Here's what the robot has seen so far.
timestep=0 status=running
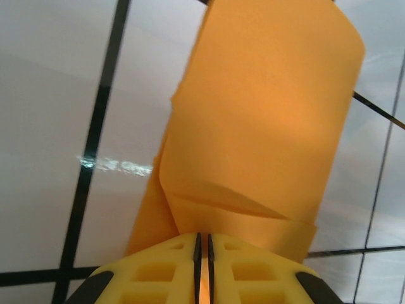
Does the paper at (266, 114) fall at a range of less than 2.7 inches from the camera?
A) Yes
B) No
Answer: B
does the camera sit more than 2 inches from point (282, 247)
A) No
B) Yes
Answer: B
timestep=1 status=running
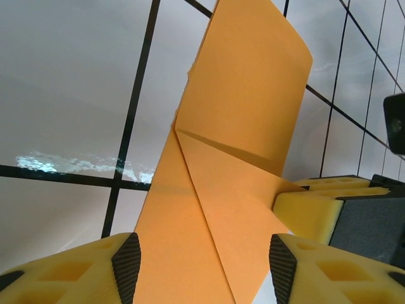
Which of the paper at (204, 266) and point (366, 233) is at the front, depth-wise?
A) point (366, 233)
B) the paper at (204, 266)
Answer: A
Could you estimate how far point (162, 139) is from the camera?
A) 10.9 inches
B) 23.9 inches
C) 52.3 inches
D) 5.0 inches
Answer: D
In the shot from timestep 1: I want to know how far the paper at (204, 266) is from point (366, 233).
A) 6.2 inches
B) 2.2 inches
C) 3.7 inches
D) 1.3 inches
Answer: C
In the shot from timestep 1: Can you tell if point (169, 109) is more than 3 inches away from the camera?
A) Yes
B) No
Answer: A
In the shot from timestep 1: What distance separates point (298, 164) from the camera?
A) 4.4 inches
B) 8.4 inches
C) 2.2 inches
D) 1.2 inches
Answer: B
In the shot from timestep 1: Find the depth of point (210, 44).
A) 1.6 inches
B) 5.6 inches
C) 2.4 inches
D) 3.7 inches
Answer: B
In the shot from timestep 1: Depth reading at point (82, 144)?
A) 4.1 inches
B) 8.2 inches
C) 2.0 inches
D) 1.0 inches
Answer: A
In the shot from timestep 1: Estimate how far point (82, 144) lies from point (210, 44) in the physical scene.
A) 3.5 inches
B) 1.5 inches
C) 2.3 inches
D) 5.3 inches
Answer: A
